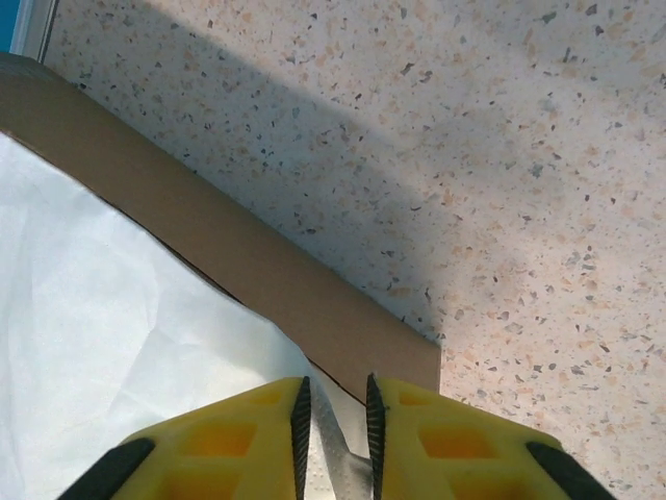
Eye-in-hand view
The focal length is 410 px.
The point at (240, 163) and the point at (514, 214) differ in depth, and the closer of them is the point at (514, 214).
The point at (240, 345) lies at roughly 0.098 m from the camera.
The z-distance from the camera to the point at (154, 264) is 0.101 m.
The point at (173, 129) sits 0.157 m from the camera.
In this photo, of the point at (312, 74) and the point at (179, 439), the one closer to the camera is the point at (179, 439).
